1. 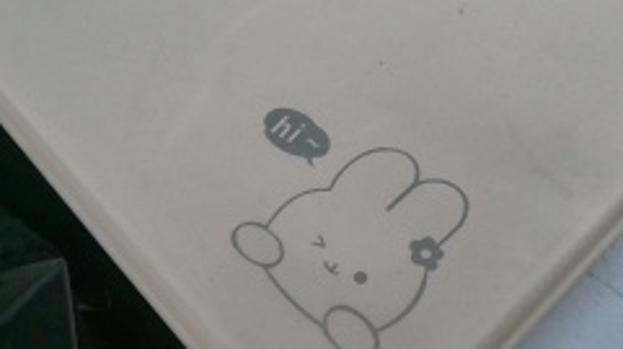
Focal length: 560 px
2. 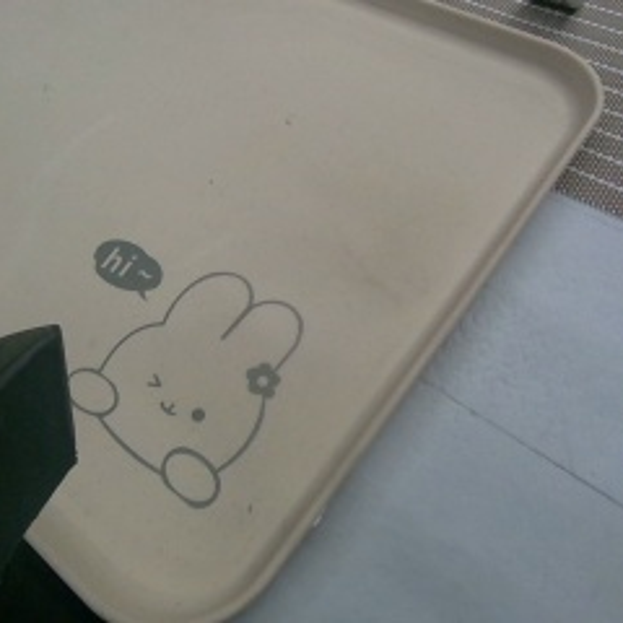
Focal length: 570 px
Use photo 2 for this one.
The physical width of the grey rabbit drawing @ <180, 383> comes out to seven centimetres.
